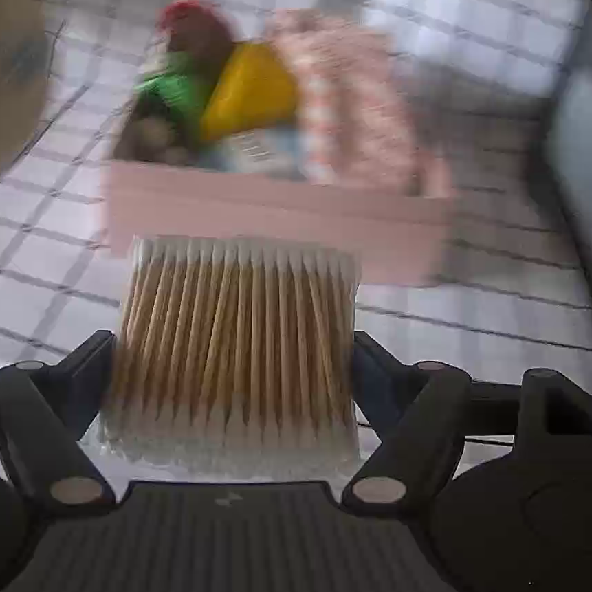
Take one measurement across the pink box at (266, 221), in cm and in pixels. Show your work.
Actual span ~ 20.1 cm
Edge pixels: (106, 224), (450, 218)
Span in pixels = sqrt((450 - 106)**2 + (224 - 218)**2) = 344 px
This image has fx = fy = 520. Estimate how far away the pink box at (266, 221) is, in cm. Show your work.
Depth = focal length * actual span / span in pixels = 520 * 20.1 / 344 = 30.4 cm
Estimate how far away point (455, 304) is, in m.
0.315
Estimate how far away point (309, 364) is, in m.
0.115
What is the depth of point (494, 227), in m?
0.380
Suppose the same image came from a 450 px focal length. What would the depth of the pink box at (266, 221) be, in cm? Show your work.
Depth = focal length * actual span / span in pixels = 450 * 20.1 / 344 = 26.3 cm
